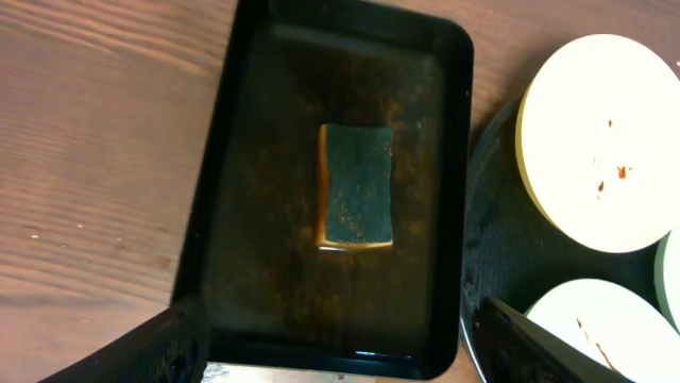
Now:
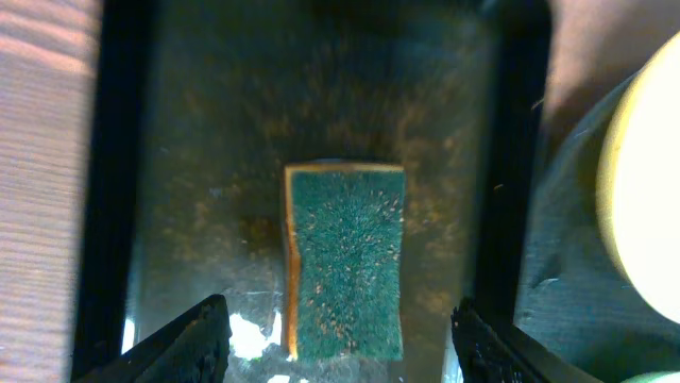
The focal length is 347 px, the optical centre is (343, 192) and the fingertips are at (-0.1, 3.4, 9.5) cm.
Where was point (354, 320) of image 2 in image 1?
[361, 219]
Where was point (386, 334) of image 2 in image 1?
[382, 225]
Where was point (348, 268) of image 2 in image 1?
[358, 183]
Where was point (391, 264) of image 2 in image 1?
[385, 182]
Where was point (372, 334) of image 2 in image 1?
[373, 227]
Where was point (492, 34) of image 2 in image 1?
[442, 67]
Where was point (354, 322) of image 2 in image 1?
[361, 221]
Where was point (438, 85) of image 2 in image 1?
[412, 93]
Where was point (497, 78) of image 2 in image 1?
[446, 90]
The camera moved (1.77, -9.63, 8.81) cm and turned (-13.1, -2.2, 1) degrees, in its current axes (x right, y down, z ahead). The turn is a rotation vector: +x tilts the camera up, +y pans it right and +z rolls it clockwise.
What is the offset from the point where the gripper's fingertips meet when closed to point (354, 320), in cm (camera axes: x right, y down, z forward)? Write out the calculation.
Same point in image 1: (361, 219)
Lens distortion: small
Without the rotation = (361, 219) rotated by (13.1, 2.2, -1) degrees = (374, 139)
Shift in y = 139 - 320 = -181 px
Pixels from centre = 139 - 192 = -53 px
Depth = (focal length × move down - pixels from centre × move ahead) / shift = (347 × (-9.63) - (-53) × 8.81) / (-181) = (-3341.61 - (-466.93)) / (-181) = -2874.68 / (-181) = 15.9 cm
Right of the camera = (x - centre x) × depth / focal length = (354 - 343) × 15.9 / 347 = 0.5 cm
Down from the camera = (y - centre y) × depth / focal length = (320 - 192) × 15.9 / 347 = 5.9 cm
From the fingertips = (right, down, depth) - fingertips = (0.5, 5.9, 15.9) - (-0.1, 3.4, 9.5) = (0.6, 2.5, 6.4) cm
Between the fingers? no
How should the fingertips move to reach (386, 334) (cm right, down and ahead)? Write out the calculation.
Same point in image 1: (382, 225)
Lens distortion: small
Without the rotation = (382, 225) rotated by (13.1, 2.2, -1) degrees = (396, 144)
Shift in y = 144 - 334 = -190 px
Pixels from centre = 144 - 192 = -48 px
Depth = (focal length × move down - pixels from centre × move ahead) / shift = (347 × (-9.63) - (-48) × 8.81) / (-190) = (-3341.61 - (-422.88)) / (-190) = -2918.73 / (-190) = 15.4 cm
Right of the camera = (x - centre x) × depth / focal length = (386 - 343) × 15.4 / 347 = 1.9 cm
Down from the camera = (y - centre y) × depth / focal length = (334 - 192) × 15.4 / 347 = 6.3 cm
From the fingertips = (right, down, depth) - fingertips = (1.9, 6.3, 15.4) - (-0.1, 3.4, 9.5) = (2.0, 2.9, 5.9) cm
Between the fingers? no
